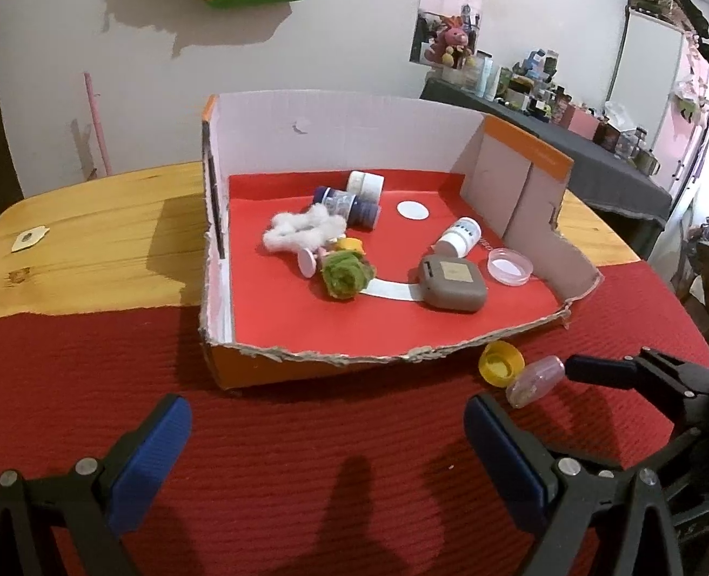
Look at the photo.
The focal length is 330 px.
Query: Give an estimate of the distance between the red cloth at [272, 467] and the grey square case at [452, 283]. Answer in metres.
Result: about 0.163 m
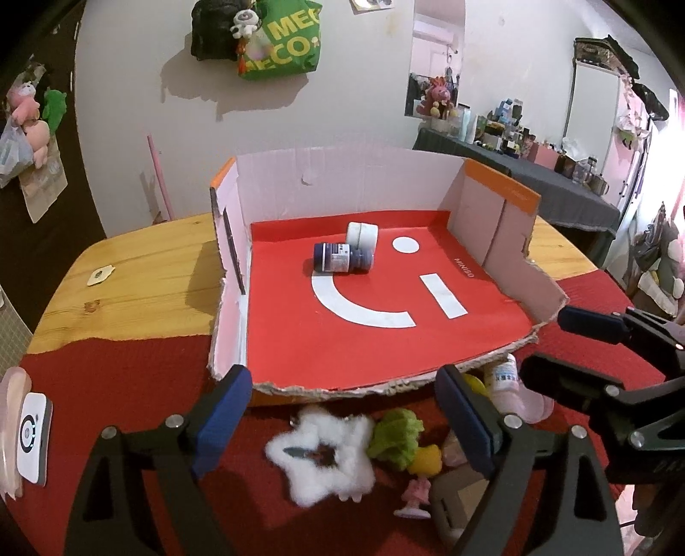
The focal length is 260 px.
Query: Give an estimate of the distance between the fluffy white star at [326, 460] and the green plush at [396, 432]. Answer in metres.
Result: about 0.045 m
